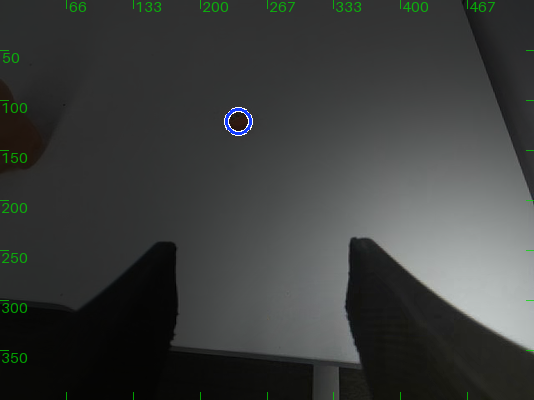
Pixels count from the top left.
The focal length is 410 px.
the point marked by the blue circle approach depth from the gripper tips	13.7 inches
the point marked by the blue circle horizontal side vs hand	left
